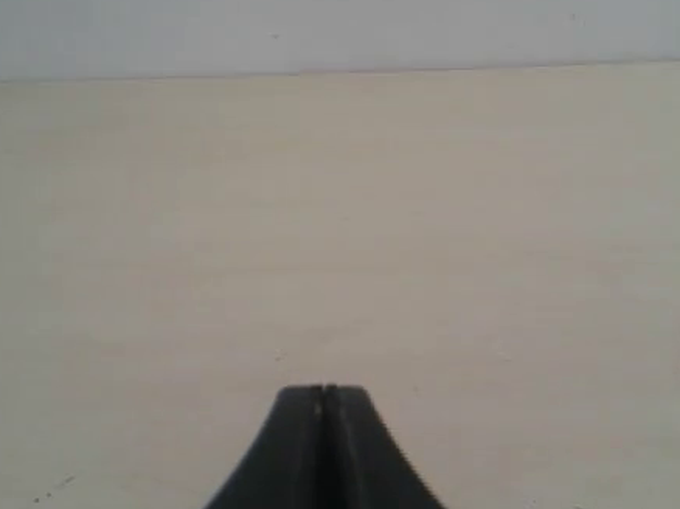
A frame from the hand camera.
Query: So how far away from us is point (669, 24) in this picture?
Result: about 27.1 inches
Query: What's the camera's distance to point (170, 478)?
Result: about 12.9 inches
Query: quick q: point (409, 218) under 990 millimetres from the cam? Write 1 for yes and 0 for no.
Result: 1
